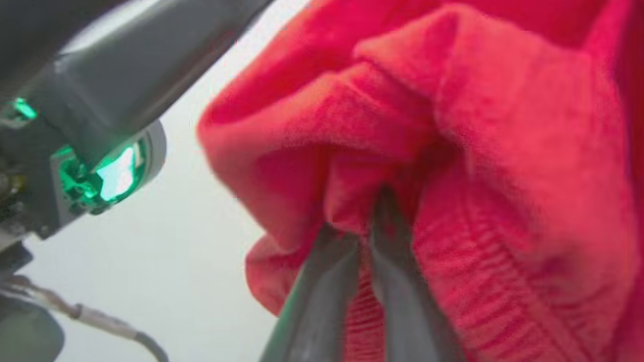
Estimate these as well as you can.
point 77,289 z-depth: 583 millimeters
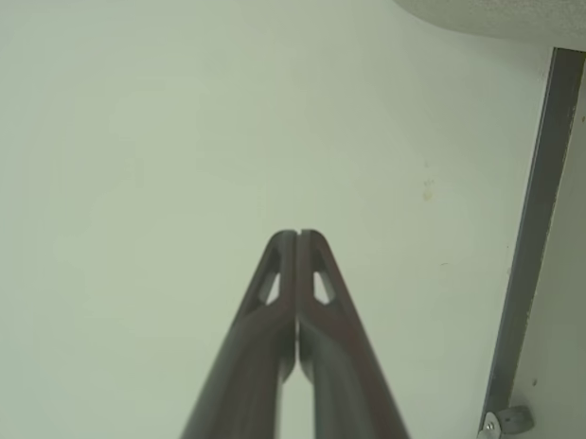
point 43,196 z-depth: 604 millimeters
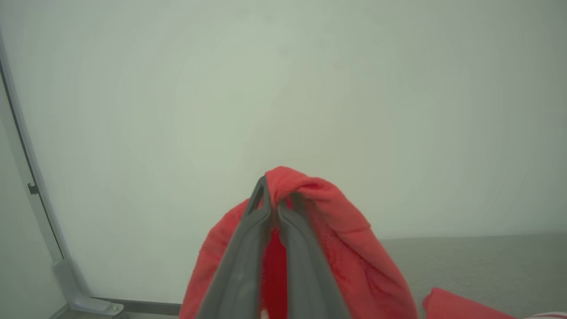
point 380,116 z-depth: 493 millimeters
